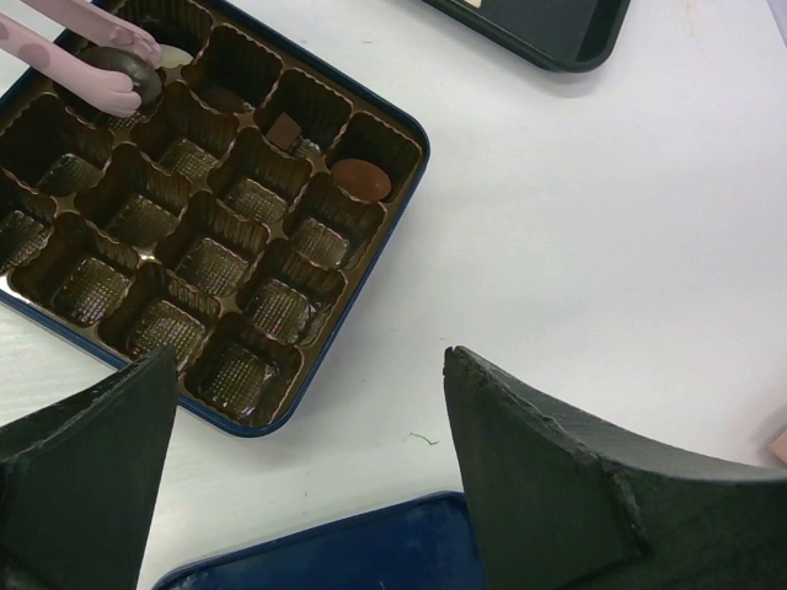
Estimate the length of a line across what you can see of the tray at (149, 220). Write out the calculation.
Real size ≈ 18.2 cm
Edges: (9, 91), (356, 293)
Size in pixels = √((356 - 9)² + (293 - 91)²) = 402 px
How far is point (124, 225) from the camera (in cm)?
28.3
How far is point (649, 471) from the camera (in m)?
0.063
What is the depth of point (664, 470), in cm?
6.5
